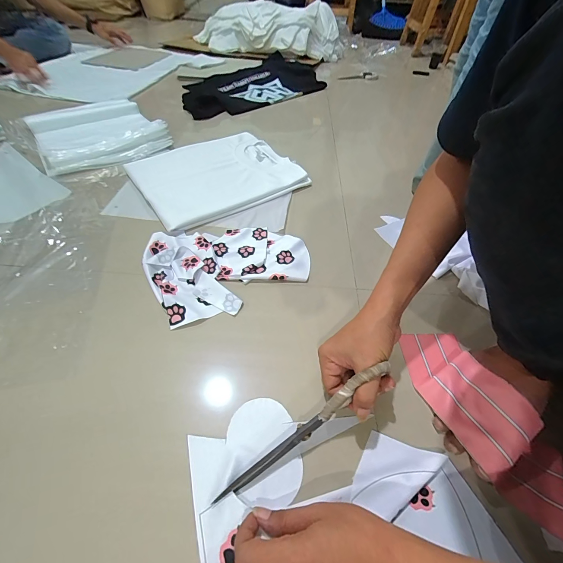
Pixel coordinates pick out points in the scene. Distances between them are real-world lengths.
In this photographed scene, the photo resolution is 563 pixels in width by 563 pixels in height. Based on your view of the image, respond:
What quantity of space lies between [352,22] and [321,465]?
8.821 feet

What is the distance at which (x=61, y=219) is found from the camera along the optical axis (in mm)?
585

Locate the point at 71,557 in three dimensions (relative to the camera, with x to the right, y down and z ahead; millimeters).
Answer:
(-260, 340, 360)

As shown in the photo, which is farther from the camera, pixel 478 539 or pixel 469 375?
pixel 469 375

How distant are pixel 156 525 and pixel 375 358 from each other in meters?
0.39

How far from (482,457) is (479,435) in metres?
0.02

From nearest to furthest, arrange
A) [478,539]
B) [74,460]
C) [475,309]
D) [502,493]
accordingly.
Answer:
[478,539]
[502,493]
[74,460]
[475,309]

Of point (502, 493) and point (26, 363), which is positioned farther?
point (26, 363)

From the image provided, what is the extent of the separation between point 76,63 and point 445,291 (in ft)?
4.85

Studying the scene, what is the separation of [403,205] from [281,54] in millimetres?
1112

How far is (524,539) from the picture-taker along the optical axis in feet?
1.02

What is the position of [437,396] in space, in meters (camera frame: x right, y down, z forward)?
(0.209, 0.154, 0.391)

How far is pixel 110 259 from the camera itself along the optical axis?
539mm

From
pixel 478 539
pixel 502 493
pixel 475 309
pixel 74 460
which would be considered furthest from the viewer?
pixel 475 309

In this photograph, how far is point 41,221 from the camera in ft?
1.92

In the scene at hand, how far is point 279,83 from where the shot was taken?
1224 millimetres

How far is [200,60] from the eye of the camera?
1.26 meters

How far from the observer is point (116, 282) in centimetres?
50.5

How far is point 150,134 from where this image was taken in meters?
0.78

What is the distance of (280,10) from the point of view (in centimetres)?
133.8

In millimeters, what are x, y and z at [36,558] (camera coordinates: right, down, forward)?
(-289, 328, 345)

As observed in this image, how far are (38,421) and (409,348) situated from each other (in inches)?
20.97

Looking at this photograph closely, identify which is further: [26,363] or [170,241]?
[170,241]
